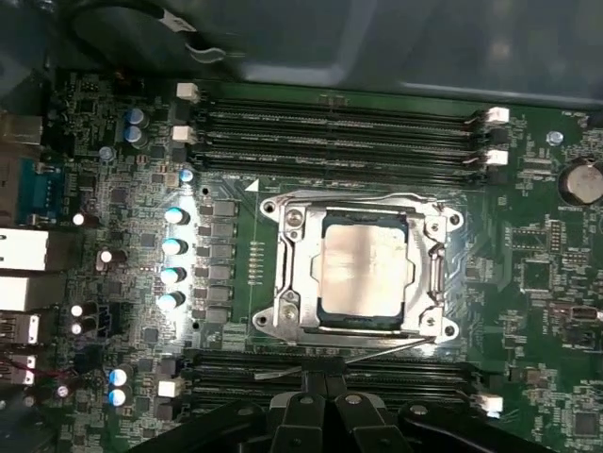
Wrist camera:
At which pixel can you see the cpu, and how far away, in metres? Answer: [363, 269], 0.183 m
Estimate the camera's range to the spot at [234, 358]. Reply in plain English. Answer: Its depth is about 0.184 m.
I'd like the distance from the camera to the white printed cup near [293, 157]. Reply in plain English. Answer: There isn't a white printed cup in this view.
